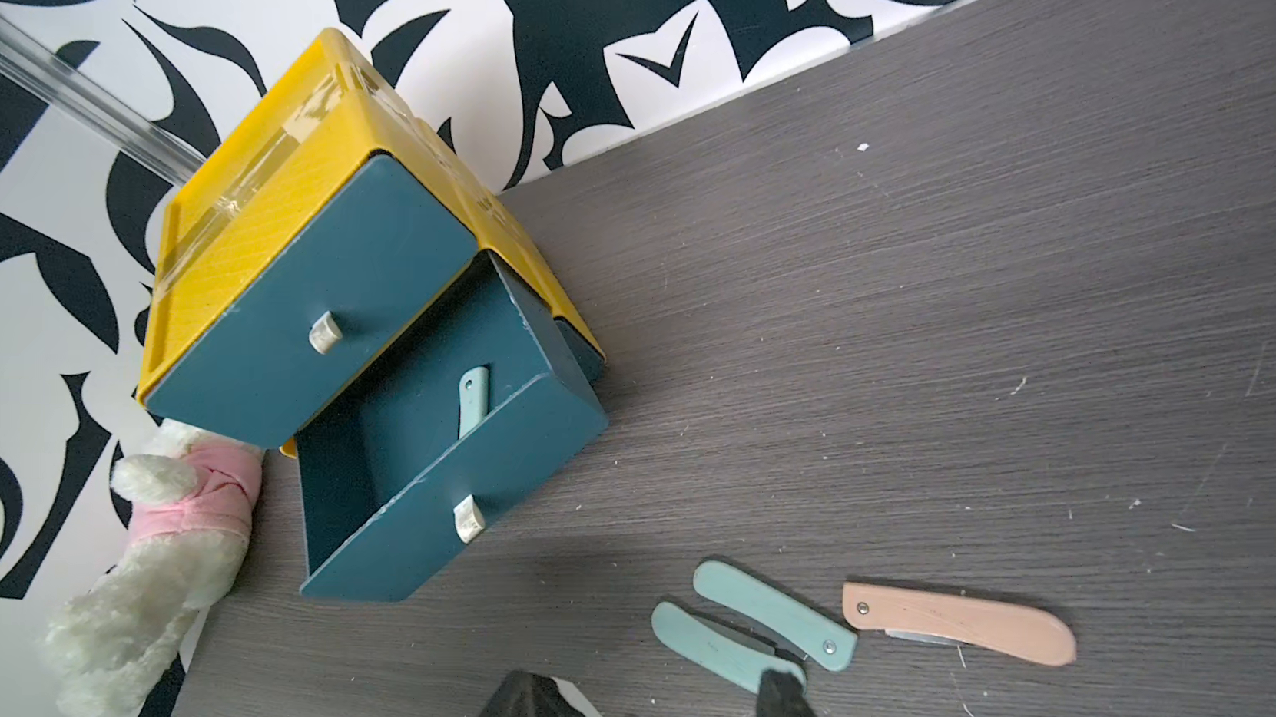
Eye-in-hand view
[request] If this photo were printed mirror-reversed across a two-page spread, which page would the plush toy be on, right or left? Answer in JSON.
[reply] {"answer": "right"}
[request] To put the plush toy at the image centre by sliding the object itself, should it move left or right? Answer in JSON.
[reply] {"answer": "right"}
